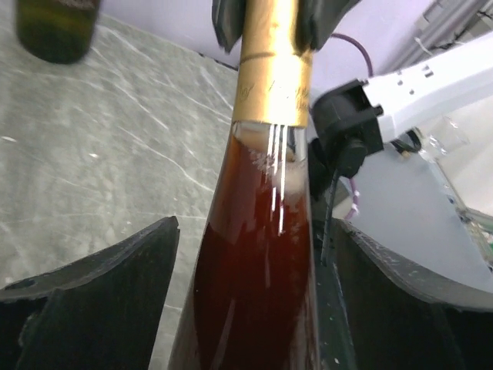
Which side of the green bottle at 55,22, left or right, should a spoon go if it must sit between the green bottle at 55,22 and the wine bottle at 249,321 in the picture?
Options: right | left
Answer:
right
Which piece, right or left, would the green bottle at 55,22 land in if the picture were sliced top to bottom at a point between the green bottle at 55,22 and the wine bottle at 249,321?
Options: left | right
Answer:
left
Using a heat-style depth colormap where near is light and far is dark, would the green bottle at 55,22 or the wine bottle at 249,321 be the lighter patch? Answer the wine bottle at 249,321 or the green bottle at 55,22.
Options: the wine bottle | the green bottle
Answer:
the wine bottle
If you crop this photo a little at a time from the bottom edge, which of the green bottle at 55,22 or the wine bottle at 249,321 gets cut off first?
Options: the green bottle | the wine bottle
Answer:
the wine bottle
Which wording, farther from or closer to, turns 'the wine bottle at 249,321 is ___ the lens than the green bottle at 55,22' into an incorrect statement?
Options: closer to | farther from
Answer:
farther from
